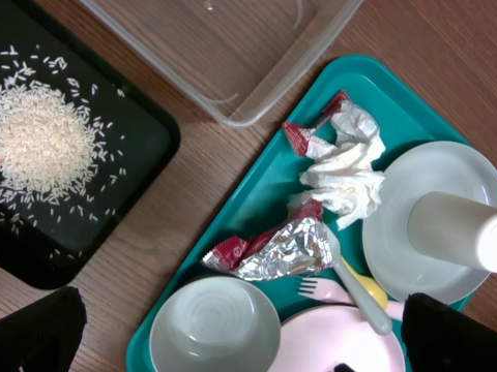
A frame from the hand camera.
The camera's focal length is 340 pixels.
Which way is the pinkish white plate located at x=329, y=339 from the fingertips, left or right, and how far? (in cm) Use signs: + is right.
+9.6
In the image from the wrist camera, what shift lines the gripper up on the white bowl located at x=216, y=321? (in cm) Count right and down as positive.
-2.8, +20.7
side-to-side offset of the yellow spoon from fingertips
(in cm) Use signs: + is right.
+13.4
What distance separates the white bowl located at x=216, y=321 from the camera? (in cm)
34.9
